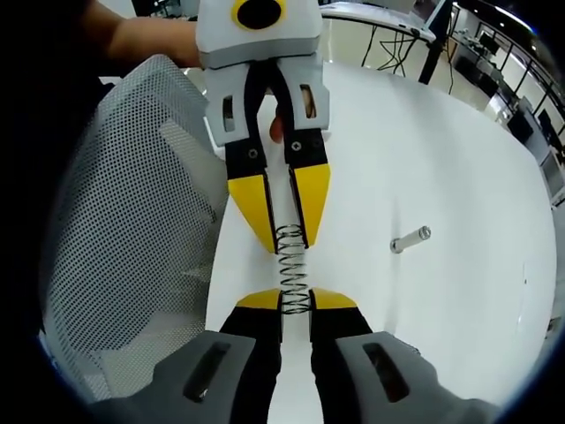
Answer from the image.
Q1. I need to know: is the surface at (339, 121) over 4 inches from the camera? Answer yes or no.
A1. yes

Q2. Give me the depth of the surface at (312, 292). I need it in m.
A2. 0.106 meters

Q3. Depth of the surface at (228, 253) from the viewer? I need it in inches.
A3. 7.4 inches

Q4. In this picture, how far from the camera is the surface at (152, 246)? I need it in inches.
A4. 6.2 inches

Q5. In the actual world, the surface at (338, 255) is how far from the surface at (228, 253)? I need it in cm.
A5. 11.4 centimeters

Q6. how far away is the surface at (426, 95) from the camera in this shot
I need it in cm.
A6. 28.4 centimeters

